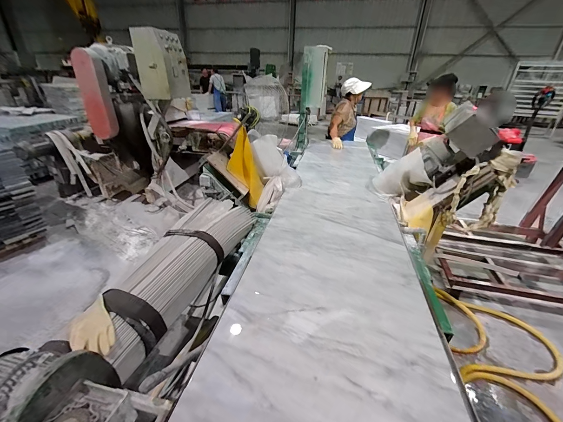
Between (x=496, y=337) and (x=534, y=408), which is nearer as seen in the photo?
(x=534, y=408)

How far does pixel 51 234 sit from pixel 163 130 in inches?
44.47

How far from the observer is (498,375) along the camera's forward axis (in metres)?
1.344

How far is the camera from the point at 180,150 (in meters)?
2.446

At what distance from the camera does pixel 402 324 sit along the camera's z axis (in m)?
0.735

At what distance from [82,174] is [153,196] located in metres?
0.534

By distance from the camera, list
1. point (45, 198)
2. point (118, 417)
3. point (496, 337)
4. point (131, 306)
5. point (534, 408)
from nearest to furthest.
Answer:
point (118, 417) → point (131, 306) → point (534, 408) → point (496, 337) → point (45, 198)

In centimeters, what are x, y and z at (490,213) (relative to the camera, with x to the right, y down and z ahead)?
(100.4, 1.3, 125.7)

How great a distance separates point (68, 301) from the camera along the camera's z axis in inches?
57.75

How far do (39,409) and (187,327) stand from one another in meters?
0.700

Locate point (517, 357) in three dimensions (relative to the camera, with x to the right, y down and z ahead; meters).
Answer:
(1.379, 0.856, 1.529)

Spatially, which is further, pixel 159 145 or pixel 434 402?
pixel 159 145

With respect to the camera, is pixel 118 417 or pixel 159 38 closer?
pixel 118 417

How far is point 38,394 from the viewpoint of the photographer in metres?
0.452

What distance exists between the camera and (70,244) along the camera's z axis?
178.8cm

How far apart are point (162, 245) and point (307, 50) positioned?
1862 millimetres

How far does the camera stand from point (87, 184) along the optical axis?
2.117 meters

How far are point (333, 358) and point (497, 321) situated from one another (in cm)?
158.8

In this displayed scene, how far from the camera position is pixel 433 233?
1313 mm

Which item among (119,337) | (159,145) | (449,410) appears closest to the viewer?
(449,410)

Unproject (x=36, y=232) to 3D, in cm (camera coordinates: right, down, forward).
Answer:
(-149.2, 13.2, 159.3)

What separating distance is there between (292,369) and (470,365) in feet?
4.482

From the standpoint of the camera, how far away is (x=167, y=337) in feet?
3.444
